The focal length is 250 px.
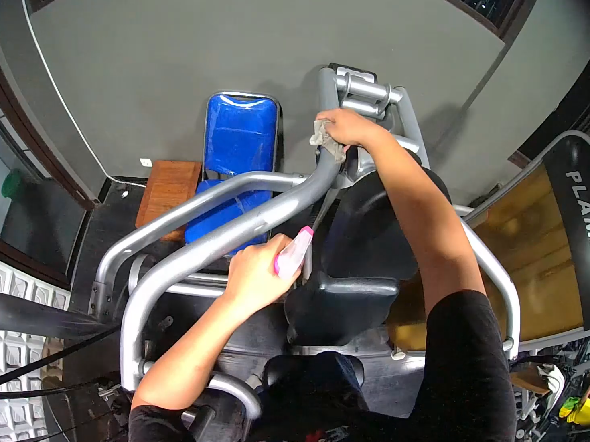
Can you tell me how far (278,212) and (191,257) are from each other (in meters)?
0.177

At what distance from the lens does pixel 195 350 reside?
11.25 inches

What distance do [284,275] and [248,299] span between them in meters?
0.059

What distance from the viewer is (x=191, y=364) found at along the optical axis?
27.4 centimetres

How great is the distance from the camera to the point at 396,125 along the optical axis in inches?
25.85

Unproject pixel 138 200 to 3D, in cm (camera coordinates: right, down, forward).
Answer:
(-115.0, -16.1, 155.0)

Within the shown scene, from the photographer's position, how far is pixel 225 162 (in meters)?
1.130

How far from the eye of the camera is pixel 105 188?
55.48 inches

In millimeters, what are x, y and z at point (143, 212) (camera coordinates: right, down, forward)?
(-826, -50, 1161)

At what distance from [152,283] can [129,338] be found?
117 millimetres

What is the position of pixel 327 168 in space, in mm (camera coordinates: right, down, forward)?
(67, -105, 490)

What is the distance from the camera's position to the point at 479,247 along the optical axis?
48.9 cm

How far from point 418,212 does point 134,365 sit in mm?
516

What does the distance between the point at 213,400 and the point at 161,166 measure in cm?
153.6

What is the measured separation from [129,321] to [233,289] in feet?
0.736

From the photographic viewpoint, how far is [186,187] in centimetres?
126.1

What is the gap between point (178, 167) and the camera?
4.236ft

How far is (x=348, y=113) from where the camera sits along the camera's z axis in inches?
15.43
